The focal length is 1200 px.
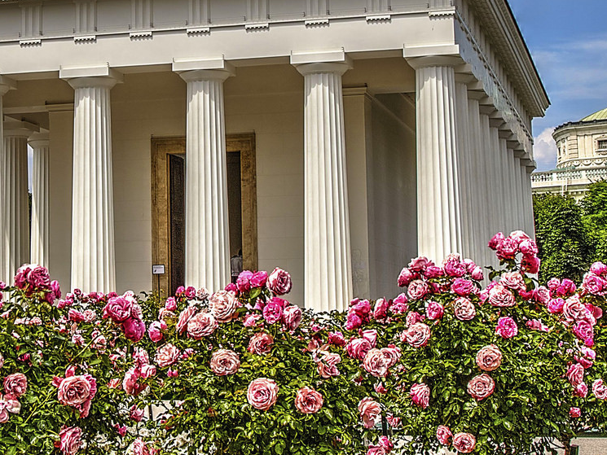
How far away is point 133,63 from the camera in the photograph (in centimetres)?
2797

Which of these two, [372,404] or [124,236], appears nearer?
[372,404]

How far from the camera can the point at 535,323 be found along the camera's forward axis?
10570 millimetres

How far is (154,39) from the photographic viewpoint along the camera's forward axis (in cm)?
2787

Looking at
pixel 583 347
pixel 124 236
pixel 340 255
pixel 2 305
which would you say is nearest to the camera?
pixel 2 305

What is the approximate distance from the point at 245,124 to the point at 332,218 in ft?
22.0

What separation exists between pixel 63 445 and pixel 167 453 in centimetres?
241

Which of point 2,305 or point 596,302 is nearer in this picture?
point 2,305

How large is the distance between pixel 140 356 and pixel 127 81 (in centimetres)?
2348

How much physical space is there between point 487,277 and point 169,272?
69.2 feet

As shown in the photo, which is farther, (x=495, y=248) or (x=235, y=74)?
(x=235, y=74)

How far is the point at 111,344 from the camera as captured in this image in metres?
9.35

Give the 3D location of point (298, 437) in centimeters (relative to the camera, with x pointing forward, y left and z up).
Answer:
(866, 5, -146)

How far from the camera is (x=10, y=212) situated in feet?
108

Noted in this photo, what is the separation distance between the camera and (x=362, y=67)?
30.4 meters

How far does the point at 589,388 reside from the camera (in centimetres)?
1110

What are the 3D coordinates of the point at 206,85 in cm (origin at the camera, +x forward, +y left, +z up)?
(2768, 224, 331)

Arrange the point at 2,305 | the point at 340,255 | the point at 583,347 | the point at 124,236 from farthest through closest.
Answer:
the point at 124,236
the point at 340,255
the point at 583,347
the point at 2,305

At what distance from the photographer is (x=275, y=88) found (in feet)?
106

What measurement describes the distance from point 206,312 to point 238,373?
57 cm

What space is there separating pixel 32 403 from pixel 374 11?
67.7 feet

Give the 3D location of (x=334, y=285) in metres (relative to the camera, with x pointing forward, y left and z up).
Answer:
(26.95, -0.65, -1.25)

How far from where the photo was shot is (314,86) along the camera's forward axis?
2730cm
